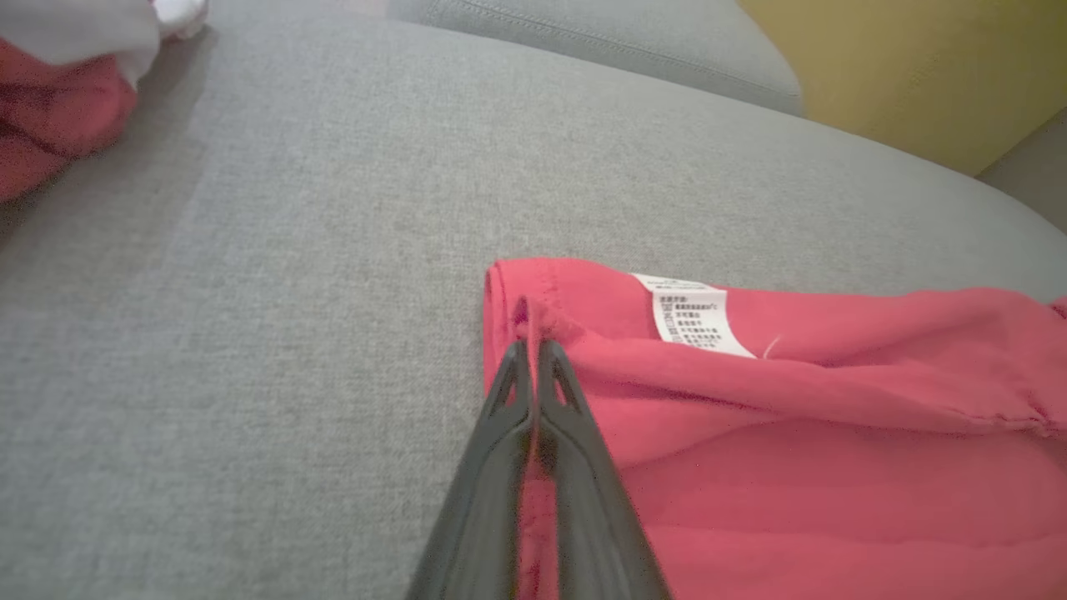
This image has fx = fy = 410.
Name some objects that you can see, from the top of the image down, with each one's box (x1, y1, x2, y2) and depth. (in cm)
- gray cushion: [0, 0, 1067, 600]; 11.5 cm
- gray cushion: [388, 0, 803, 115]; 49.6 cm

